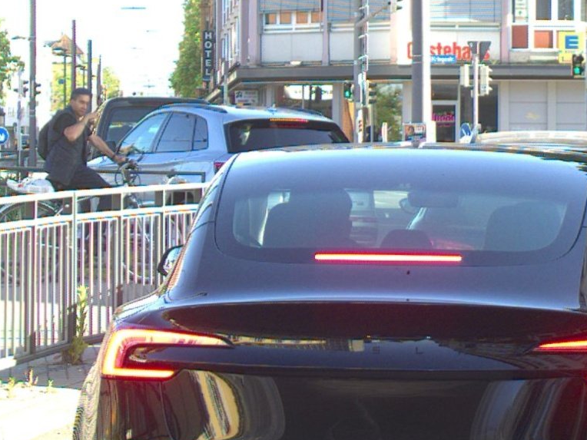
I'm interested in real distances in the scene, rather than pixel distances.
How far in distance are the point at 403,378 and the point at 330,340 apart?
22cm

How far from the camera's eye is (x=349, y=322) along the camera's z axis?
6.85 meters

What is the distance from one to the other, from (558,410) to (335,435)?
58 cm

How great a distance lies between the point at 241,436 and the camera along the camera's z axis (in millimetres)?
6910

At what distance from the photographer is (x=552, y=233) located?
7.35m

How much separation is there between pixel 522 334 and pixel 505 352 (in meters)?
0.09

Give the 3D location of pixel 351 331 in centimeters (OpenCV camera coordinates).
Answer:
(15, 29, 687)

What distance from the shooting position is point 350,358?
271 inches

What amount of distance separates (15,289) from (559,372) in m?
6.62

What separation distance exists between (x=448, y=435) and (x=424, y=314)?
0.32 m

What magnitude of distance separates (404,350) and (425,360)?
0.06 meters

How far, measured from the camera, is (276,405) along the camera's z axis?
6.91m

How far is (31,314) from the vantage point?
531 inches

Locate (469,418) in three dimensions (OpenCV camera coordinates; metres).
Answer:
(0.45, 0.51, 6.83)

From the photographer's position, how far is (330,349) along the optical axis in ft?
22.6

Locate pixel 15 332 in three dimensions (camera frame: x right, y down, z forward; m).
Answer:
(-1.39, 0.56, 13.18)

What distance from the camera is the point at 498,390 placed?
6831 millimetres

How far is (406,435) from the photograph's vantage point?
686cm
